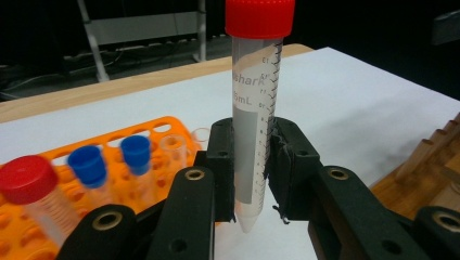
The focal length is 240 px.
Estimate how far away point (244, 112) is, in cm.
7.7
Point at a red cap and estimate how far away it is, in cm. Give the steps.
Location: (259, 18)
Edge pixels: (226, 19), (292, 19)
Size in pixels = 292 − 226 = 66 px
True size ≈ 1.8 cm
Distance = focal length × true size ÷ size in pixels = 240 × 1.8 ÷ 66 = 6.5 cm
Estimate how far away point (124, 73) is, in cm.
171.5
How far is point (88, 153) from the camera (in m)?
0.121
